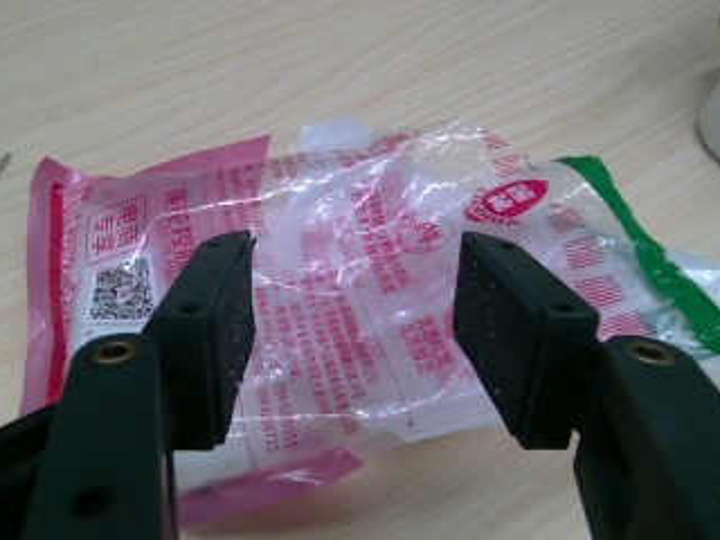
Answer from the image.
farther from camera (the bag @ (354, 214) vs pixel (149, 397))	the bag @ (354, 214)
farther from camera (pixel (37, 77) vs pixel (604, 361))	pixel (37, 77)
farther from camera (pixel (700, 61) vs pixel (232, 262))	pixel (700, 61)
